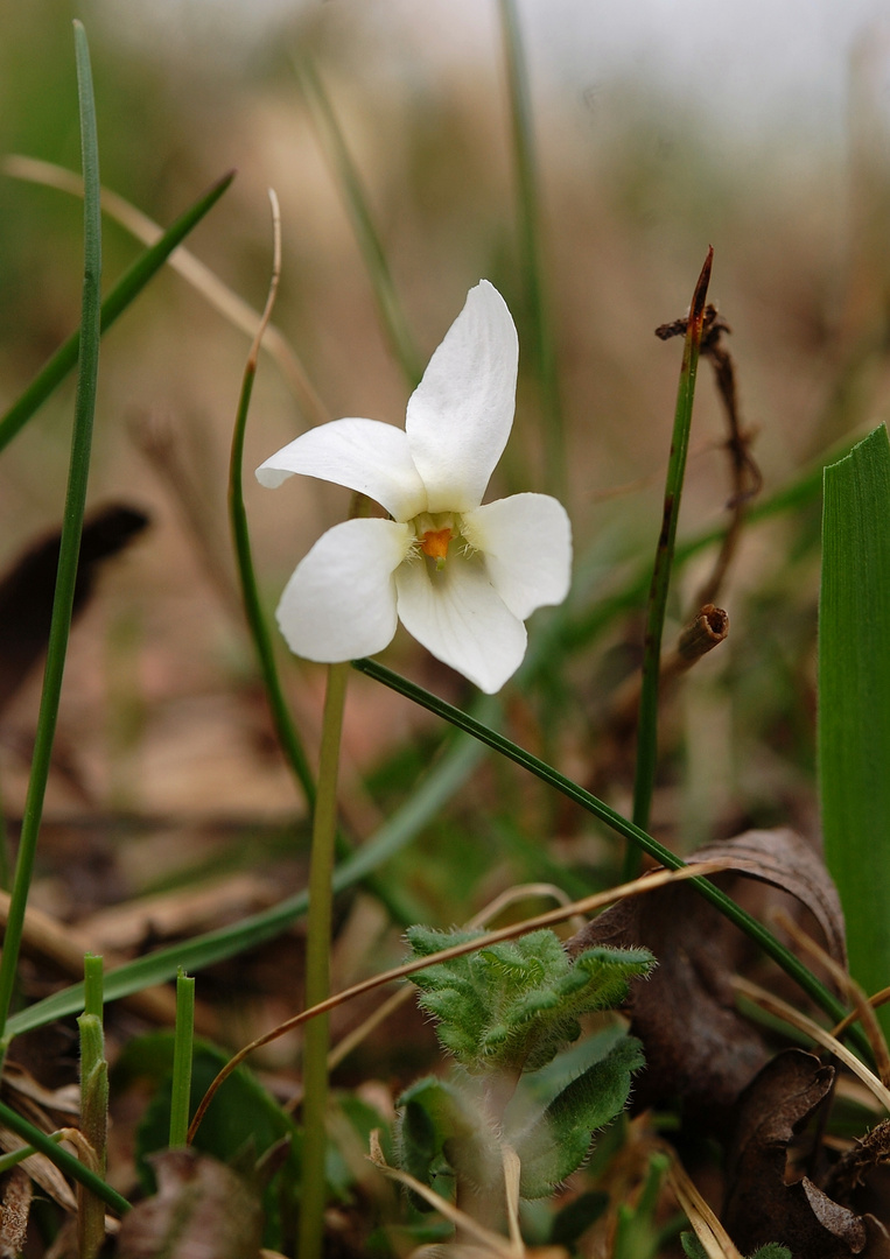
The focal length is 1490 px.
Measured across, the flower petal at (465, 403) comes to 6 millimeters.
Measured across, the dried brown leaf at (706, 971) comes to 18 millimeters.
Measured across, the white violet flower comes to 20 millimeters.
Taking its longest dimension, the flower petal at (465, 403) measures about 14 millimeters.
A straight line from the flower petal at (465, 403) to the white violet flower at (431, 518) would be 8 millimeters long.
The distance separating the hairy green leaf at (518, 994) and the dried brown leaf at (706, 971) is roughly 25 millimeters.
